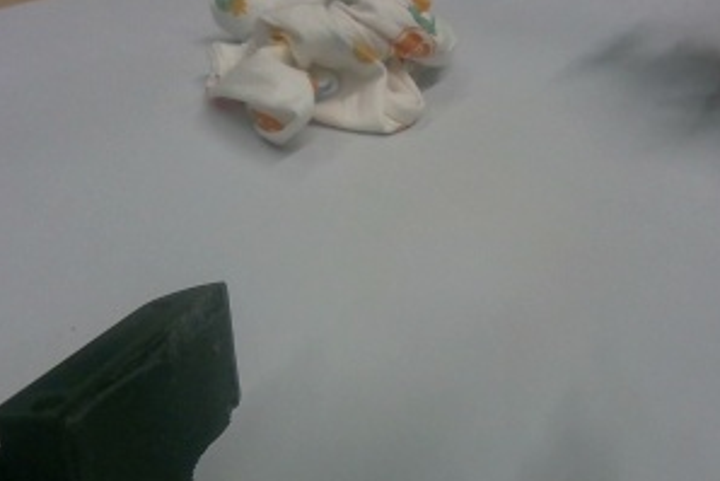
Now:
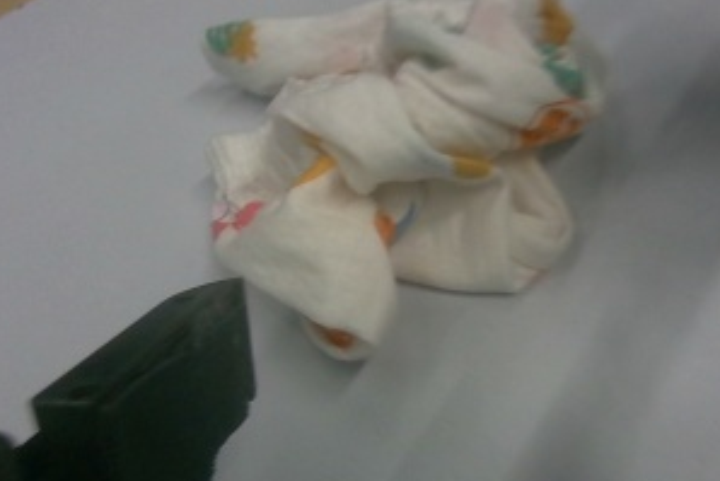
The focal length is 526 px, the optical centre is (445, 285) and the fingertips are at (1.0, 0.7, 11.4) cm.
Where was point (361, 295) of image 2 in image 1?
[294, 96]
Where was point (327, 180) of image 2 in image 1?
[282, 50]
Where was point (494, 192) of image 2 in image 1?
[378, 78]
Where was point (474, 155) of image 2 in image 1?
[366, 50]
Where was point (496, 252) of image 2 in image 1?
[376, 110]
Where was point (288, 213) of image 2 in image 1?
[258, 58]
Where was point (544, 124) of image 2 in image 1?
[407, 40]
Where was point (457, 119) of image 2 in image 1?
[358, 27]
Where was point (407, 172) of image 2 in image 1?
[327, 49]
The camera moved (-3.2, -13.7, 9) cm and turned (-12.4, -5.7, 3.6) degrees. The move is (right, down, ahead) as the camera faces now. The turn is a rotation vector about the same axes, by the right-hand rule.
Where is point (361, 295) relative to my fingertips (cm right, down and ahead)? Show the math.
In image 1: (294, 96)
Lens distortion: small
With the camera's turn undone = (294, 96) rotated by (12.4, 5.7, -3.6) degrees = (320, -29)
Shift in y = -29 − 295 = -324 px
Pixels from centre = -29 − 285 = -314 px
Depth = (focal length × move down − pixels from centre × move ahead) ÷ shift = (526 × (-13.7) − (-314) × 9) ÷ (-324) = (-7206.2 − (-2826)) ÷ (-324) = -4380.2 ÷ (-324) = 13.5 cm
Right of the camera = (x − centre x) × depth ÷ focal length = (361 − 445) × 13.5 ÷ 526 = -2.2 cm
Down from the camera = (y − centre y) × depth ÷ focal length = (295 − 285) × 13.5 ÷ 526 = 0.3 cm
From the fingertips = (right, down, depth) − fingertips = (-2.2, 0.3, 13.5) − (1.0, 0.7, 11.4) = (-3.2, -0.4, 2.1) cm
Between the fingers? no
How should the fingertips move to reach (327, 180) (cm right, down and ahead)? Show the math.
In image 1: (282, 50)
Lens distortion: small
With the camera's turn undone = (282, 50) rotated by (12.4, 5.7, -3.6) degrees = (301, -83)
Shift in y = -83 − 180 = -263 px
Pixels from centre = -83 − 285 = -368 px
Depth = (focal length × move down − pixels from centre × move ahead) ÷ shift = (526 × (-13.7) − (-368) × 9) ÷ (-263) = (-7206.2 − (-3312)) ÷ (-263) = -3894.2 ÷ (-263) = 14.8 cm
Right of the camera = (x − centre x) × depth ÷ focal length = (327 − 445) × 14.8 ÷ 526 = -3.3 cm
Down from the camera = (y − centre y) × depth ÷ focal length = (180 − 285) × 14.8 ÷ 526 = -3.0 cm
From the fingertips = (right, down, depth) − fingertips = (-3.3, -3.0, 14.8) − (1.0, 0.7, 11.4) = (-4.3, -3.7, 3.4) cm
Between the fingers? no
